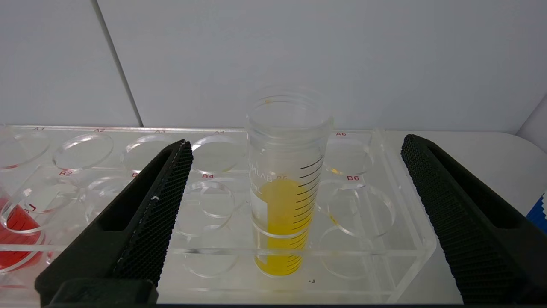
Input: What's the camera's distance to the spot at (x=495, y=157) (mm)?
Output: 262
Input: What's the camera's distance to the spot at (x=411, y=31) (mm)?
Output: 226
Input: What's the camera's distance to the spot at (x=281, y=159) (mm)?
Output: 94
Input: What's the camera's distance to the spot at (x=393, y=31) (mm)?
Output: 226
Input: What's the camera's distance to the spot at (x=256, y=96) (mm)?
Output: 266
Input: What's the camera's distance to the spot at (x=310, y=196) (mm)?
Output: 110
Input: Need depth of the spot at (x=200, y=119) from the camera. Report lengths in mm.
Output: 285
